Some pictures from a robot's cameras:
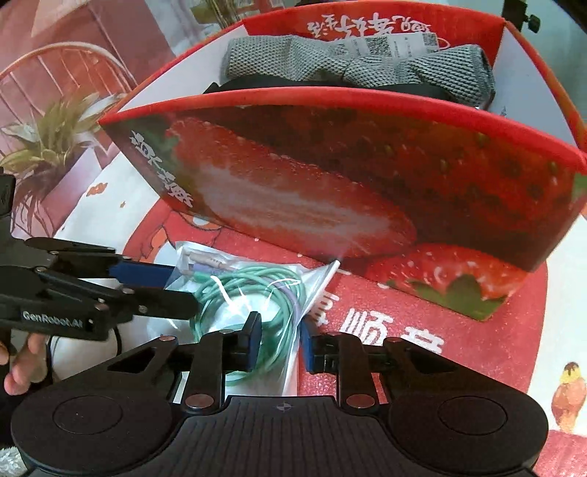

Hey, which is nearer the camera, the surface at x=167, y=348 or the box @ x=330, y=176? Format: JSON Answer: {"estimate": "surface at x=167, y=348"}
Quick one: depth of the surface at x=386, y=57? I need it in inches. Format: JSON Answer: {"estimate_in": 8.4}
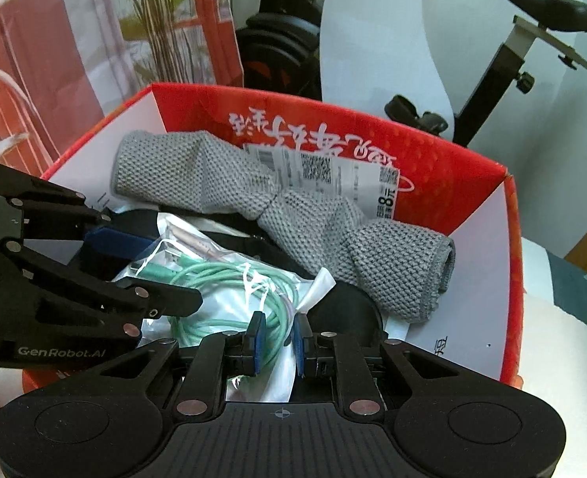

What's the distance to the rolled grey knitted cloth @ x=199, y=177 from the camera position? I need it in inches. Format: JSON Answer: {"estimate_in": 8.8}
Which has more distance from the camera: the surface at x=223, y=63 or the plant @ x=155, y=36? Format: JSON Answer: {"estimate": "surface at x=223, y=63"}
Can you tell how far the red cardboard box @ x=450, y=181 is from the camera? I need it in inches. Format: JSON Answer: {"estimate_in": 7.0}
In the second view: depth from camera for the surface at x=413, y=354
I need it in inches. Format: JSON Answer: {"estimate_in": 3.1}
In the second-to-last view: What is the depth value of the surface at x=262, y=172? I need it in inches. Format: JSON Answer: {"estimate_in": 5.1}
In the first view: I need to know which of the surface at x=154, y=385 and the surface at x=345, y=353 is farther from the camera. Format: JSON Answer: {"estimate": "surface at x=345, y=353"}
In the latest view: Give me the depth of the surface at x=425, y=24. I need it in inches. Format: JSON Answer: {"estimate_in": 25.5}
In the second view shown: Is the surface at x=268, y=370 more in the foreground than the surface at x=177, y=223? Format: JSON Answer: {"estimate": true}
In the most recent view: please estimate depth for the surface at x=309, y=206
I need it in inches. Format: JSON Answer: {"estimate_in": 8.3}
